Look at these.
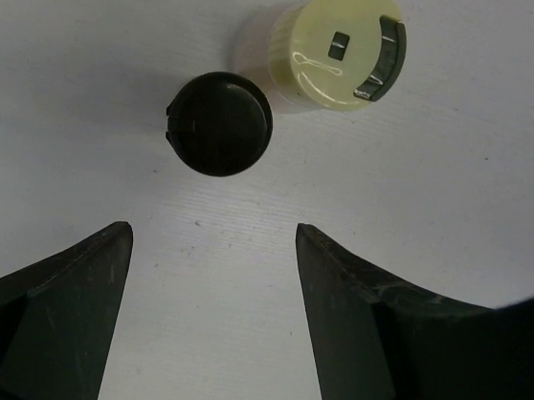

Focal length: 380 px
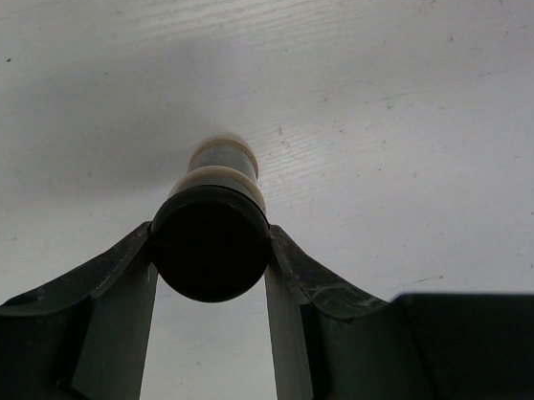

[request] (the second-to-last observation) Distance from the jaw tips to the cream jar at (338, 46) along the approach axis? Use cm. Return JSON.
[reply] {"result_cm": 4.9}
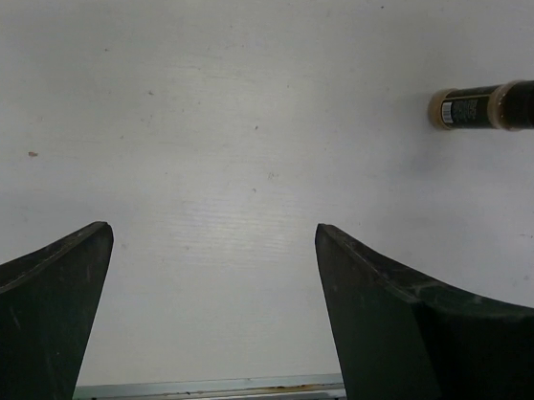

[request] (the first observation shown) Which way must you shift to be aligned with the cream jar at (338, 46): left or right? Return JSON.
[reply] {"result": "right"}
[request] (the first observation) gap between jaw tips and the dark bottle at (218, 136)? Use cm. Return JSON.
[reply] {"result_cm": 3.7}
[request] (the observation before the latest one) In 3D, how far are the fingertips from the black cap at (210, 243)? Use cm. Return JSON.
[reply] {"result_cm": 2.8}
